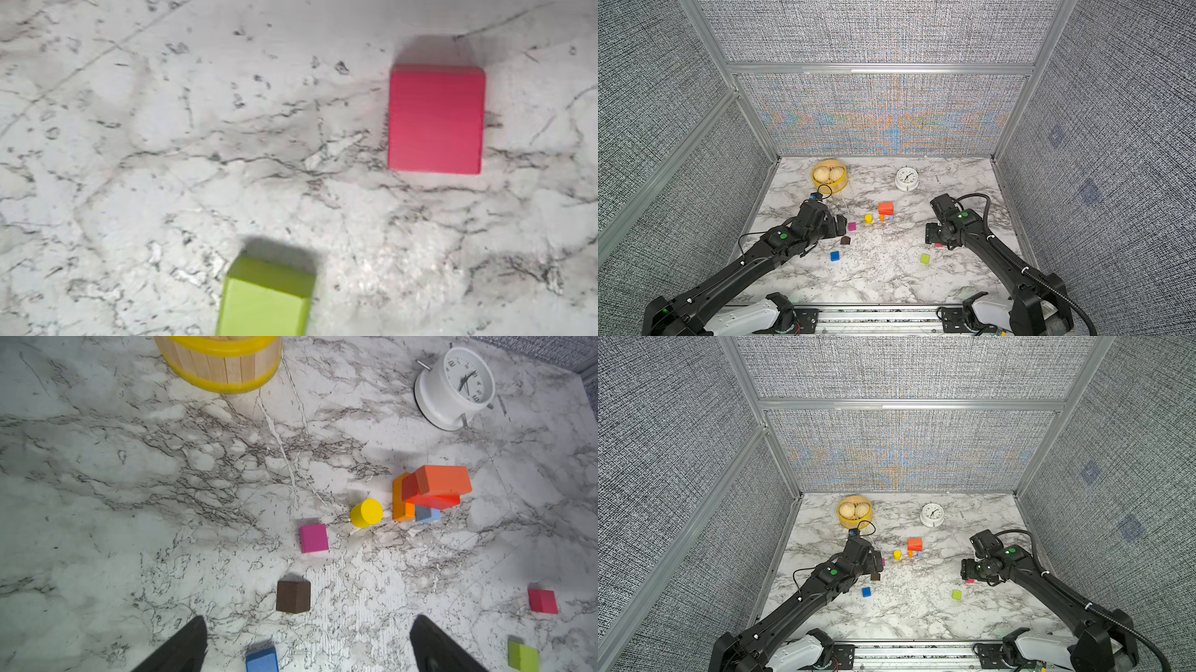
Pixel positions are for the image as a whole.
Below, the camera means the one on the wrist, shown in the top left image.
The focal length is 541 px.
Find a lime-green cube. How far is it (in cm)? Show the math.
Pixel: (262, 316)
Endpoints: (220, 306), (305, 327)
Size in the image = √((305 - 220)² + (327 - 306)²) = 88 px
Real size ≈ 3.0 cm
Distance from the camera = focal length × real size / size in the image = 541 × 3.0 / 88 = 18.4 cm
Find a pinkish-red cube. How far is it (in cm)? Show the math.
Pixel: (436, 119)
Endpoints: (435, 171), (438, 66)
Size in the image = √((438 - 435)² + (171 - 66)²) = 105 px
Real size ≈ 3.1 cm
Distance from the camera = focal length × real size / size in the image = 541 × 3.1 / 105 = 16.0 cm
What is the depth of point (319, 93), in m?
0.185
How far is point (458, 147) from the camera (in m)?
0.168
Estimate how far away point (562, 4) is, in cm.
17.2
